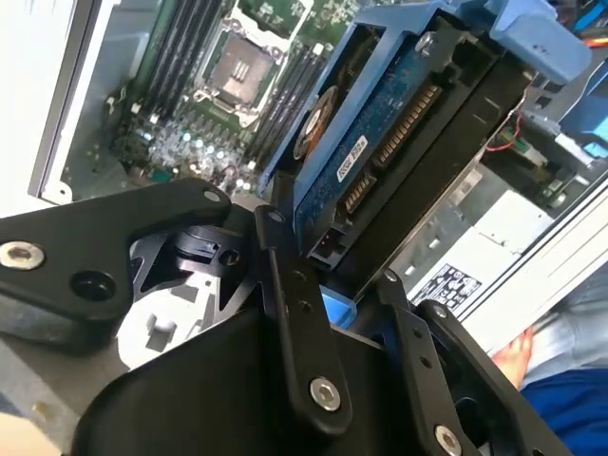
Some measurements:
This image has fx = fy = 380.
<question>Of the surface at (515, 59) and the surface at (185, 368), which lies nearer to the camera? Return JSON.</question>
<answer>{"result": "surface at (185, 368)"}</answer>
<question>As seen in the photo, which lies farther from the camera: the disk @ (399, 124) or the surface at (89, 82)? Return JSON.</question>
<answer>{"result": "surface at (89, 82)"}</answer>
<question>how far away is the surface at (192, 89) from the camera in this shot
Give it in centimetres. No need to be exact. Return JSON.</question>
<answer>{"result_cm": 41}</answer>
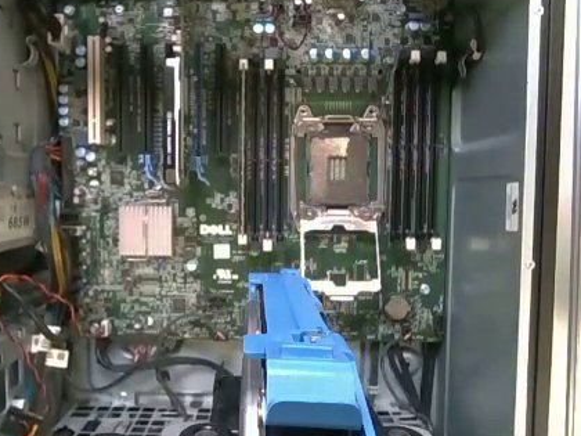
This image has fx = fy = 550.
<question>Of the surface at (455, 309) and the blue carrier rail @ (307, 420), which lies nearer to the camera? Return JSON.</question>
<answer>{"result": "blue carrier rail @ (307, 420)"}</answer>
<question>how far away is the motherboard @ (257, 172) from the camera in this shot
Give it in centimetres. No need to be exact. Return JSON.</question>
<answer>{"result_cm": 45}</answer>
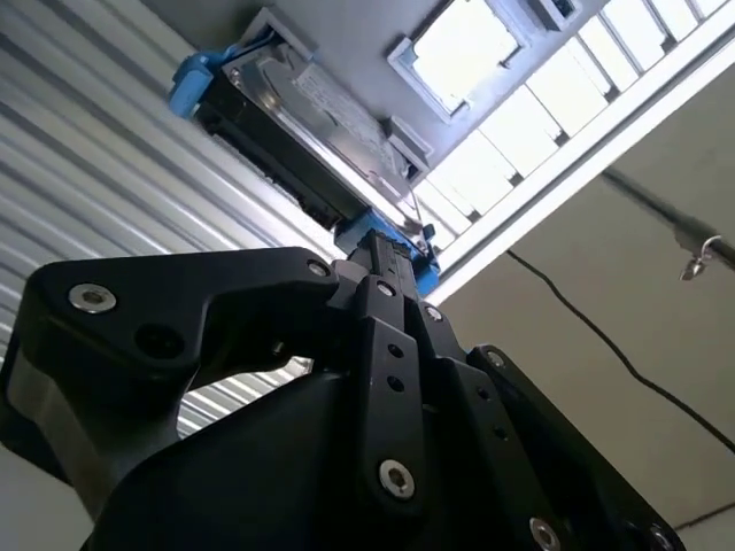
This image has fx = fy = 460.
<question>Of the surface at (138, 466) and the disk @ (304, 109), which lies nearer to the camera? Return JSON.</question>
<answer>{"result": "surface at (138, 466)"}</answer>
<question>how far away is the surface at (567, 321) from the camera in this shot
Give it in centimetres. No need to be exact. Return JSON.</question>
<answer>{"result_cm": 116}</answer>
